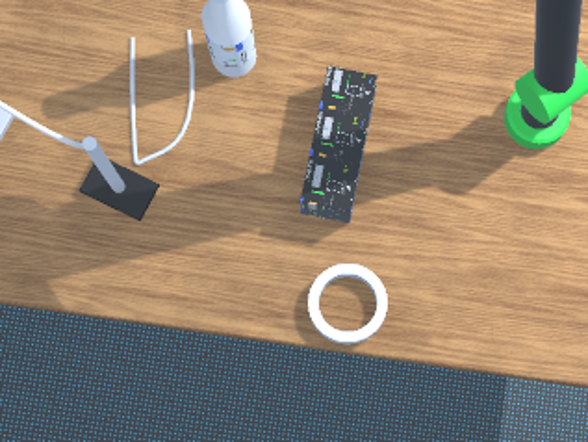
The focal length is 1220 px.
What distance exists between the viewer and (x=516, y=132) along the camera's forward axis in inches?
63.44

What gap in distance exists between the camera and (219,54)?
1596mm

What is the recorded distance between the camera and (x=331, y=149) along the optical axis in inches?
62.01

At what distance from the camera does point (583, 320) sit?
1585 millimetres

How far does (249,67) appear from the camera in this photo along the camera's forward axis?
1.660 m

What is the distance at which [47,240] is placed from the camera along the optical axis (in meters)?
1.628
